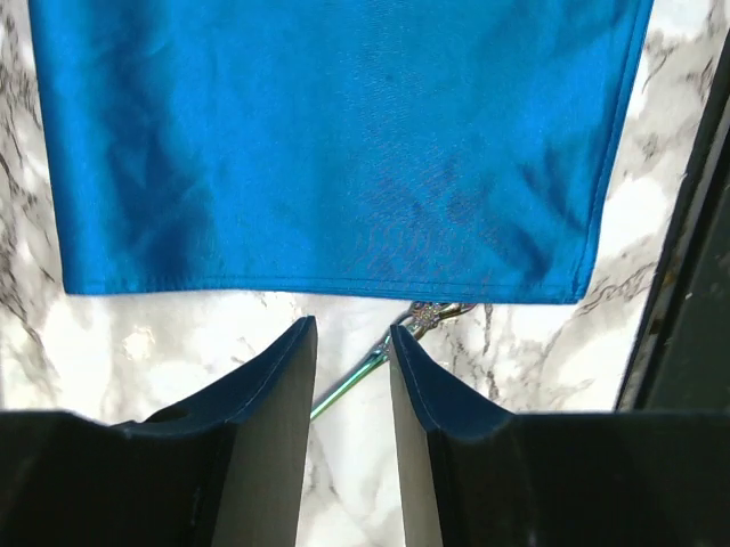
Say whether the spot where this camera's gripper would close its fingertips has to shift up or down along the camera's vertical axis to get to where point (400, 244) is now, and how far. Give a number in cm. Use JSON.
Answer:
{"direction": "up", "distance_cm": 3.4}

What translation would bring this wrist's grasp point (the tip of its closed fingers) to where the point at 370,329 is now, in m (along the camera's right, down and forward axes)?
(0.007, 0.006, 0.069)

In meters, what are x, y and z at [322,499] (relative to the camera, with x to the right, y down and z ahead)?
(-0.025, 0.122, 0.246)

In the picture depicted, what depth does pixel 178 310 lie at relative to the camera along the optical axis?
0.212 m

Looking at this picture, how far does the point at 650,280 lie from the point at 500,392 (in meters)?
0.092

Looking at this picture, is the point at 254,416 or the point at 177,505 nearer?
the point at 177,505

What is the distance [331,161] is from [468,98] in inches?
2.51

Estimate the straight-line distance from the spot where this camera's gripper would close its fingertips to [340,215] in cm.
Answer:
6.9

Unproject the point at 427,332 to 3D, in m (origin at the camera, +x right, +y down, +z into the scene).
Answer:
(0.029, 0.026, 0.220)

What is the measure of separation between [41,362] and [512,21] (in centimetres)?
26.6

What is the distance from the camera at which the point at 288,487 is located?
4.39 inches

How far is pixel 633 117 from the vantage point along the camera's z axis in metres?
0.195

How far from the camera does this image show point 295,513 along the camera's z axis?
0.409ft

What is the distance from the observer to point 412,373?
99 millimetres

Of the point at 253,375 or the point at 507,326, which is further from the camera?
the point at 507,326

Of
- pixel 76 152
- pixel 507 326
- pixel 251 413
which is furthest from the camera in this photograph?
pixel 507 326

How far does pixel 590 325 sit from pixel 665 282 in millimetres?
42

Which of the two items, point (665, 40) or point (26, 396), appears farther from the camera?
point (26, 396)

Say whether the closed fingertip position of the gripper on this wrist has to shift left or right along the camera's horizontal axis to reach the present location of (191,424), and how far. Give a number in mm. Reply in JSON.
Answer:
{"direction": "left", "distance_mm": 21}

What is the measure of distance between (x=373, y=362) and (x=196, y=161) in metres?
0.124

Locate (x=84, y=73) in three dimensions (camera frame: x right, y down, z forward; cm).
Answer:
(-10.8, -7.8, 16.9)

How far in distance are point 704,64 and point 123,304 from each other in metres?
0.281

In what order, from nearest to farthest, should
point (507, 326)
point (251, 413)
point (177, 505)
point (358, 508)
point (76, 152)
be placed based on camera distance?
1. point (177, 505)
2. point (251, 413)
3. point (76, 152)
4. point (507, 326)
5. point (358, 508)

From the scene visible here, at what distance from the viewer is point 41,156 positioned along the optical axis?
19.0 centimetres

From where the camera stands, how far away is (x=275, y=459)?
9.6 centimetres

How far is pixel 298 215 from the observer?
19.9 centimetres

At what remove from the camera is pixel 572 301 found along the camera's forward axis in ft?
0.697
